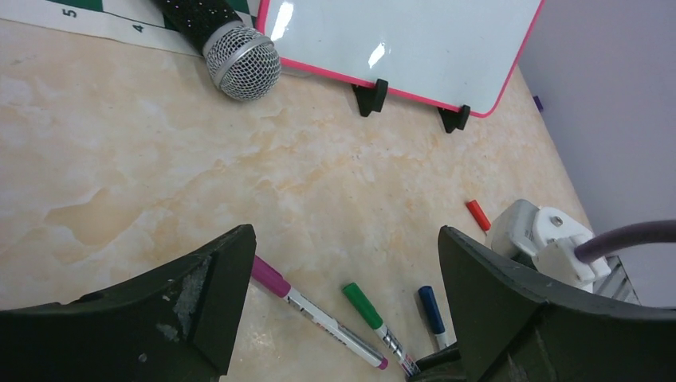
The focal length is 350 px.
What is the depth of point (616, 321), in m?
0.05
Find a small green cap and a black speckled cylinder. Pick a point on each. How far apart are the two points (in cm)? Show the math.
Small green cap: at (353, 292), depth ≈ 26.3 cm
Black speckled cylinder: at (198, 16), depth ≈ 23.0 cm
Difference across the image ≈ 22.2 cm
Depth difference = 26.3 - 23.0 = 3.3 cm
Straight-line distance = √(difference across the image² + depth difference²) = √(22.2² + 3.3²) = 22.4 cm
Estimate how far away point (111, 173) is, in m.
0.20
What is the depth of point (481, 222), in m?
0.41
